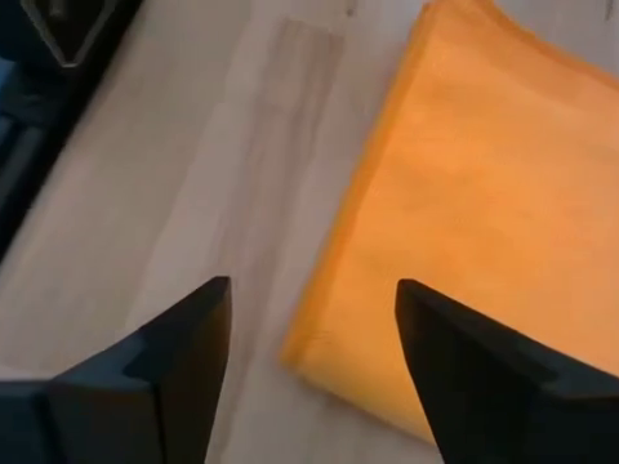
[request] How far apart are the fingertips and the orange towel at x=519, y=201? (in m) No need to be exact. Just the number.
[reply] 0.13
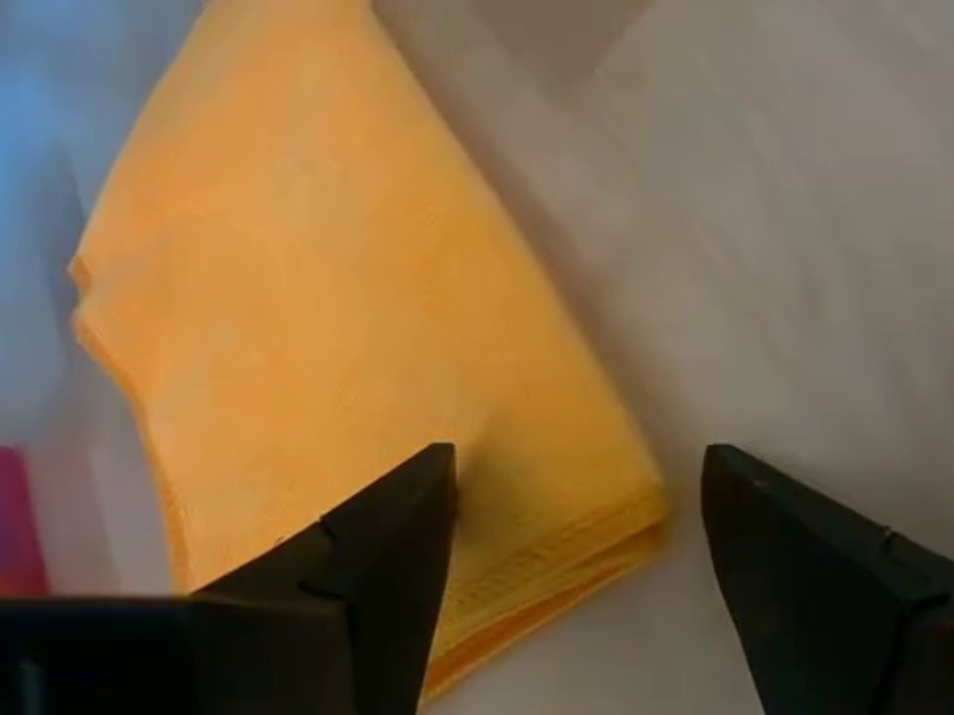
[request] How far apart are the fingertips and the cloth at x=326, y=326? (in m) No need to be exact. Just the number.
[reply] 0.08
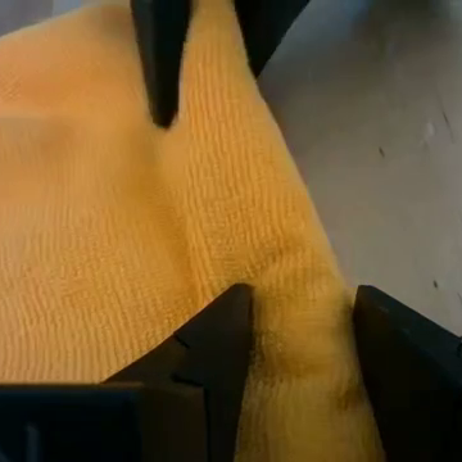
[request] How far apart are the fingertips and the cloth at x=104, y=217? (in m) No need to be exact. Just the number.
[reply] 0.06
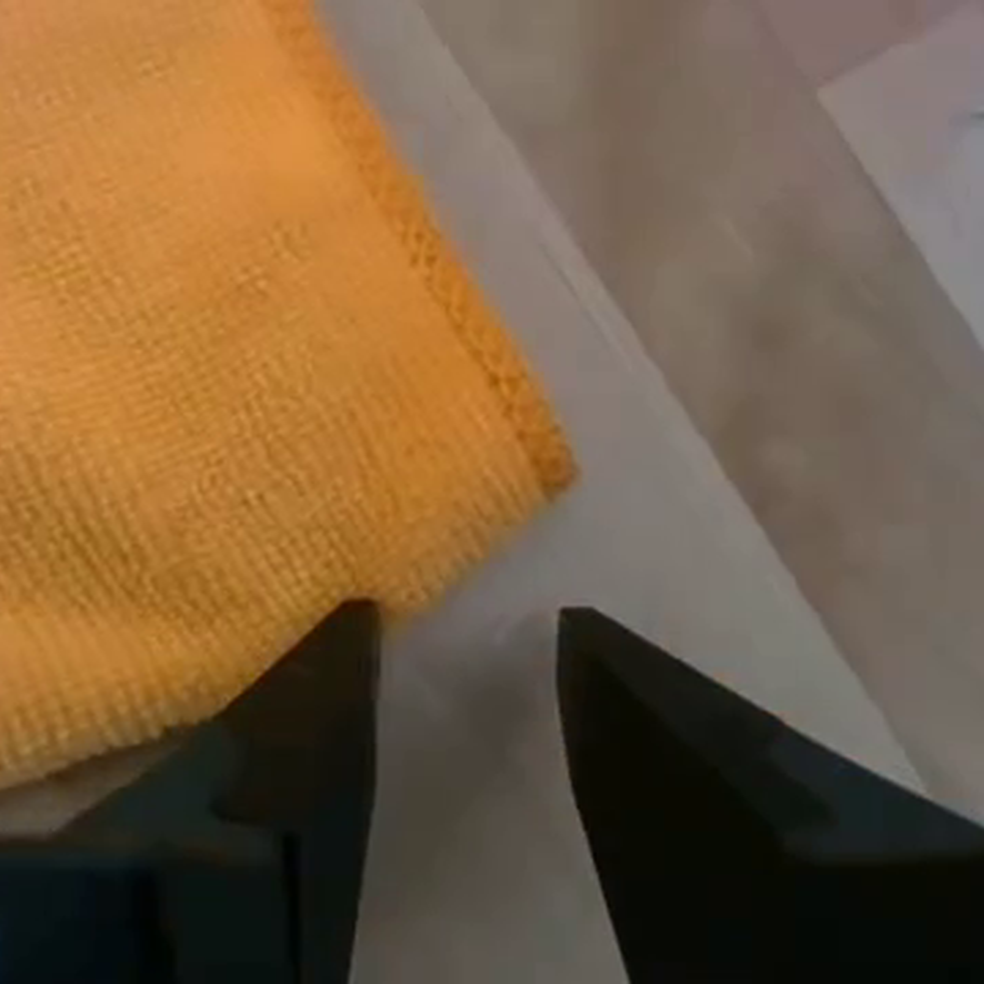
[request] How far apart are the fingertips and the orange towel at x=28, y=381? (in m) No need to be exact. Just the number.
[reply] 0.06
